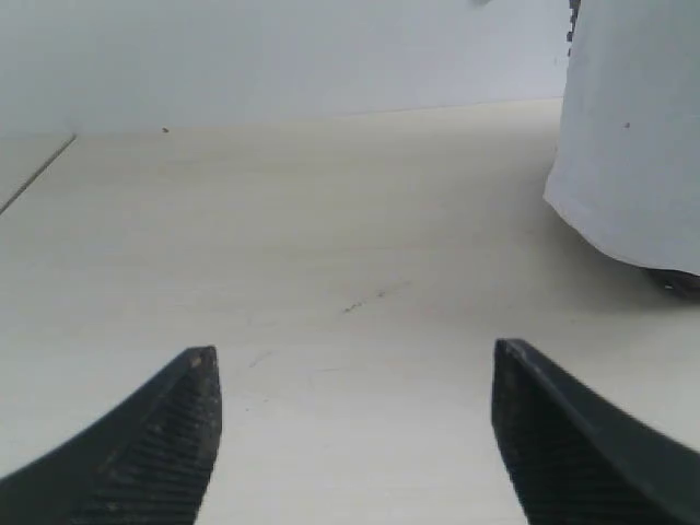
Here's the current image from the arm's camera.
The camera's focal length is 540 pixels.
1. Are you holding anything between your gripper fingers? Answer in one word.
No
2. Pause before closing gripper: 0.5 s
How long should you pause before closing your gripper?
0.5 s
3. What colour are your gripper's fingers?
Black
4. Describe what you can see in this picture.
Two dark gripper fingers reach over a pale, lightly marked surface, with a pale wall behind and a whitish object with a dark part beneath it at the right.
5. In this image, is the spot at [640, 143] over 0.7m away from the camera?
no
